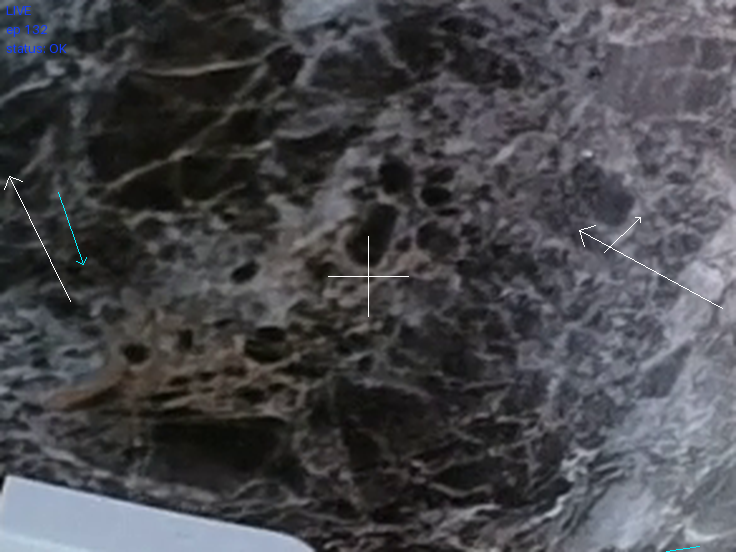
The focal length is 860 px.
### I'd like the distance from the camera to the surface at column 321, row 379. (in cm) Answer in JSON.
{"result_cm": 8.2}

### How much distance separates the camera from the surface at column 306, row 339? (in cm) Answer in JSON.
{"result_cm": 8.0}

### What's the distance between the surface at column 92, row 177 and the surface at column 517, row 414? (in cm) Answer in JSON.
{"result_cm": 4.8}

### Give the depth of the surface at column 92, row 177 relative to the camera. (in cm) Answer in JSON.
{"result_cm": 7.1}

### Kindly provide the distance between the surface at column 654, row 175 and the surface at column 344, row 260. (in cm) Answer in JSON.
{"result_cm": 3.2}

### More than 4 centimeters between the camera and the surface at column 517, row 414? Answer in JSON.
{"result": true}

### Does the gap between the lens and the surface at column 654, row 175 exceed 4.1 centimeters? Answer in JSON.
{"result": true}

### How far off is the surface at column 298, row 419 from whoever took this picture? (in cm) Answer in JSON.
{"result_cm": 8.3}

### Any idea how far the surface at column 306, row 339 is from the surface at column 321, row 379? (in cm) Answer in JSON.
{"result_cm": 0.5}

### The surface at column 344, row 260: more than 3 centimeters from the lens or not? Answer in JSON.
{"result": true}

